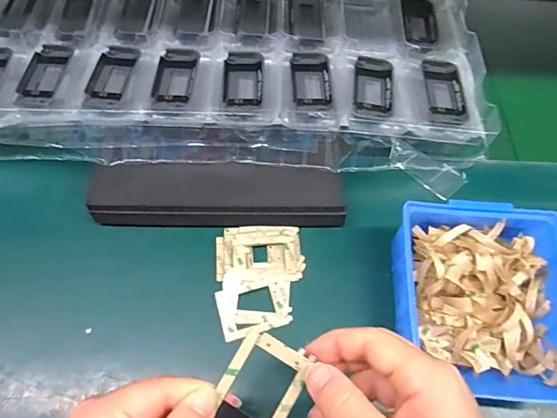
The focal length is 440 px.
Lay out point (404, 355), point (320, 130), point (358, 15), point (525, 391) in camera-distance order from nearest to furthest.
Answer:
point (404, 355)
point (525, 391)
point (320, 130)
point (358, 15)

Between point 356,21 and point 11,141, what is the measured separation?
0.361 metres

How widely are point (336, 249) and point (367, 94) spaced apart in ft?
0.491

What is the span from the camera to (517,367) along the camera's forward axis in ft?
1.085

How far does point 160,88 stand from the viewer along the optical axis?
386 millimetres

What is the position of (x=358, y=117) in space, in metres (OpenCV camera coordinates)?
(0.070, -0.082, 0.379)

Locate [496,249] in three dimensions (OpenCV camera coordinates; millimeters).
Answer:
(164, 29, 333)

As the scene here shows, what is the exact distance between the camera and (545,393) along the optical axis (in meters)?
0.317

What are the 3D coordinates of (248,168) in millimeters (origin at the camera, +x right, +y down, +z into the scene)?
(-27, -37, 385)

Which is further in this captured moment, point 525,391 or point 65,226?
point 65,226

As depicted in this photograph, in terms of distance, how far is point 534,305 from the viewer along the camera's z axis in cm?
33.2

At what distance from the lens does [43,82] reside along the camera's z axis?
395 millimetres

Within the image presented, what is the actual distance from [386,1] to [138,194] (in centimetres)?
34.4

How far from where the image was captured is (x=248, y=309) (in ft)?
1.189

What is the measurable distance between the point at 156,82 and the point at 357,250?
0.235 metres

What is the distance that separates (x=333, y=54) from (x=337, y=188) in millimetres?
138

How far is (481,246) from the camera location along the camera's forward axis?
0.332 metres

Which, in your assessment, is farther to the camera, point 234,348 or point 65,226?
point 65,226

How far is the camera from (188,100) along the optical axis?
1.255ft

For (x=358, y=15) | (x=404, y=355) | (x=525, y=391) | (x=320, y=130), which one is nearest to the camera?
(x=404, y=355)

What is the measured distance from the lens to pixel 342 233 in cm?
39.4

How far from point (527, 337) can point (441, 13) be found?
33.5 cm
